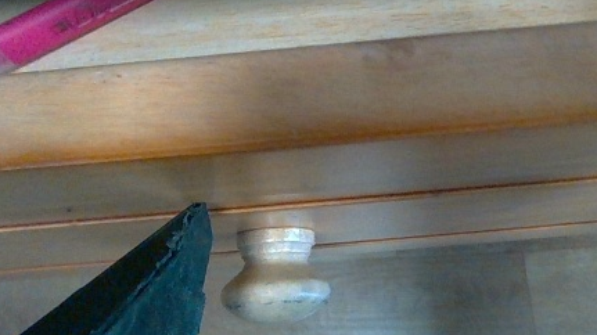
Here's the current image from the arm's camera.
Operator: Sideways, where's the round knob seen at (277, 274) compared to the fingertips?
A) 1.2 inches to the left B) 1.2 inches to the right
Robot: A
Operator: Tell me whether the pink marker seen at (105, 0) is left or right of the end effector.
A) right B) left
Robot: B
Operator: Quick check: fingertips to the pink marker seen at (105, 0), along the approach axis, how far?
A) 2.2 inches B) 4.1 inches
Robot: B
